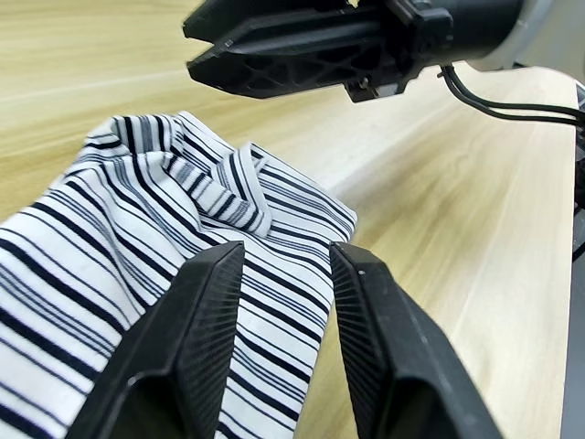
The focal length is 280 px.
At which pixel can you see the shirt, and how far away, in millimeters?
[138, 210], 160 millimeters

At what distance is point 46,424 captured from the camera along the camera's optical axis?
0.345ft

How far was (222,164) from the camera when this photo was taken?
192 millimetres

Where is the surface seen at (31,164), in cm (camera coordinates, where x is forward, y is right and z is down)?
(15.6, -14.9, -4.0)

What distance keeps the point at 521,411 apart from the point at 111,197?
0.305 m

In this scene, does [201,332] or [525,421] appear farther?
[525,421]

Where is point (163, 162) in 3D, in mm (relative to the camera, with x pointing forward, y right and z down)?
(178, -84, -46)

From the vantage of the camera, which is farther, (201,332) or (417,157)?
(417,157)

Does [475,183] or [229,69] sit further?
[475,183]

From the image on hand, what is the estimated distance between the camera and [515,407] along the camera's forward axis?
0.640 feet

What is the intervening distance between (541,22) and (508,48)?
0.66 inches

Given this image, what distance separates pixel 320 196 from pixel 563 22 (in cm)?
16.0

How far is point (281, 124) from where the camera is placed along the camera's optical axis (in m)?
0.269

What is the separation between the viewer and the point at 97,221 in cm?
14.6

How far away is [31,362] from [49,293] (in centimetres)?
2.9

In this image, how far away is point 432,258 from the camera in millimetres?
248

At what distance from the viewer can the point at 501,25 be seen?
0.446ft

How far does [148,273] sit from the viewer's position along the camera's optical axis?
0.146 m
